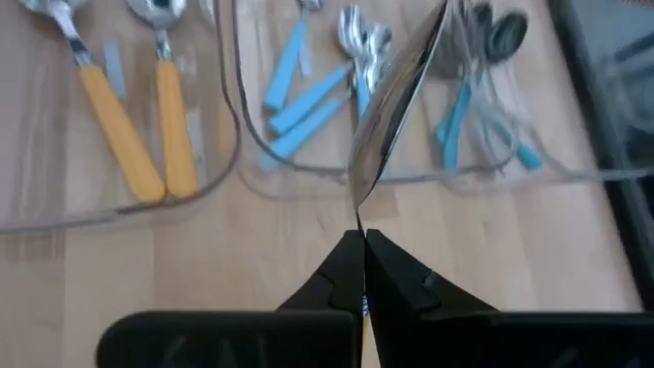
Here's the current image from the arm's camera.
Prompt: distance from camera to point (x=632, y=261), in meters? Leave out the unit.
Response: 0.376

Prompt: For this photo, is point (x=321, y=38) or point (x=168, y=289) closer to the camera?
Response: point (x=168, y=289)

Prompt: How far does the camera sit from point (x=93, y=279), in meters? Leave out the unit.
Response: 0.194

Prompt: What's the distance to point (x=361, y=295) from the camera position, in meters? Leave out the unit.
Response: 0.065

